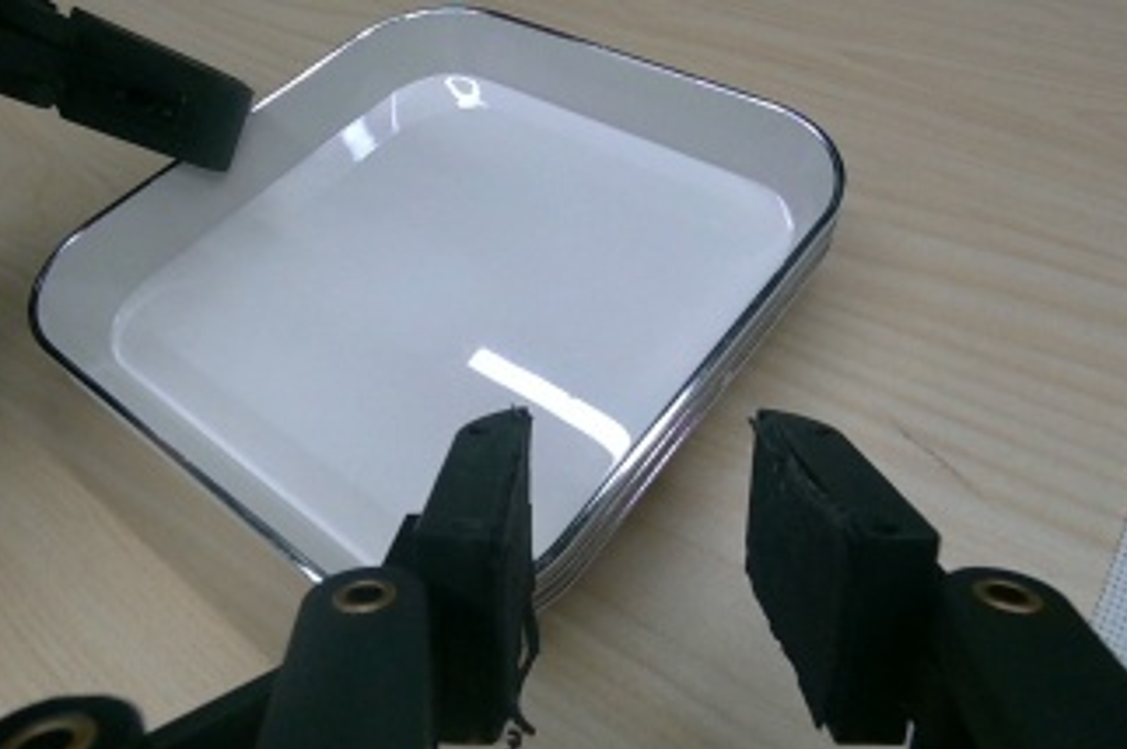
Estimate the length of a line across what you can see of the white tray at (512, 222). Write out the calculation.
Physical size ≈ 15.4 cm
Opposite edges: (239, 512), (602, 49)
Size in the image = √((602 − 239)² + (512 − 49)²) = 588 px
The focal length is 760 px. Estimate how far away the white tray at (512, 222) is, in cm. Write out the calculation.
Depth = focal length × physical size ÷ size in the image = 760 × 15.4 ÷ 588 = 19.9 cm
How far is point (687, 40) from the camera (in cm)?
26.3
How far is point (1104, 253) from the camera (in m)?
0.194
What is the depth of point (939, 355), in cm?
18.2
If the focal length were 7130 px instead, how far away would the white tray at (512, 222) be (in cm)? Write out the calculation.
Depth = focal length × physical size ÷ size in the image = 7130 × 15.4 ÷ 588 = 186.7 cm
